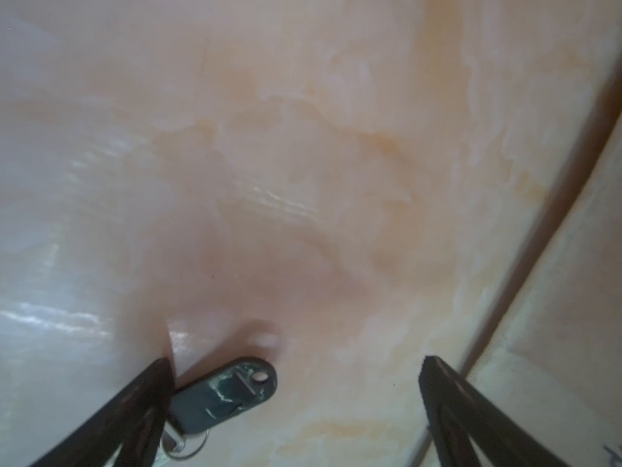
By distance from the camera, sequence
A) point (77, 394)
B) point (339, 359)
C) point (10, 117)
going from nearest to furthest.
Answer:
point (10, 117)
point (77, 394)
point (339, 359)

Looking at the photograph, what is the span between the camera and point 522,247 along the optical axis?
143 millimetres

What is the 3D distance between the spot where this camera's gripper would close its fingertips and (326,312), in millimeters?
27

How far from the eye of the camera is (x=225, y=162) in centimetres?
8.3

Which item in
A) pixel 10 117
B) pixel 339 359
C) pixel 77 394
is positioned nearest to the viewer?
pixel 10 117

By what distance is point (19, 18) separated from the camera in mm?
57

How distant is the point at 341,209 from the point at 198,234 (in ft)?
0.17

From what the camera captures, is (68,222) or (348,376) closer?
(68,222)

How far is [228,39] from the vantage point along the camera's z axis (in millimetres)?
73

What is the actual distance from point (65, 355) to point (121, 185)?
0.188 feet

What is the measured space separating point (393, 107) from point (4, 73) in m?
0.11

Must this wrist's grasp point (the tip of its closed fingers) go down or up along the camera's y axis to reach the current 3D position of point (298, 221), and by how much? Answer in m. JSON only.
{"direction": "up", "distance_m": 0.051}

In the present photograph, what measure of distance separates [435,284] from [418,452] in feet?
0.35

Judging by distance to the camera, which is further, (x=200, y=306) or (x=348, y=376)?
(x=348, y=376)

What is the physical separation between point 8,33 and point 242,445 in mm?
154

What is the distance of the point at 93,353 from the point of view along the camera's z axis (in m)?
0.09

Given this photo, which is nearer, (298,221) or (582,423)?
(298,221)

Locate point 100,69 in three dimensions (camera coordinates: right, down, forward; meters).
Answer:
(-0.057, -0.041, 0.065)

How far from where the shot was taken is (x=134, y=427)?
2.96 inches

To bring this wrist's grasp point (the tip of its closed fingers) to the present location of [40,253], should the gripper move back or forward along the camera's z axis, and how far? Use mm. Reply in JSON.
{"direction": "back", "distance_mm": 23}

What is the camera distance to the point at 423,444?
0.543 feet

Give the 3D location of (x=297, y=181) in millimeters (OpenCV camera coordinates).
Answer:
(-5, -18, 93)

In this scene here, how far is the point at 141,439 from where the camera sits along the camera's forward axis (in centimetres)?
8.0

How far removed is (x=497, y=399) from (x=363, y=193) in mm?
132

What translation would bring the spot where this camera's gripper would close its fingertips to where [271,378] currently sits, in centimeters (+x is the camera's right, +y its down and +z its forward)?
(-1.1, 1.0, 1.5)

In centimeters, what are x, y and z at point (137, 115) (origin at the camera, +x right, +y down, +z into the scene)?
(-5.0, -3.2, 7.1)

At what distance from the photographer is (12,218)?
68mm
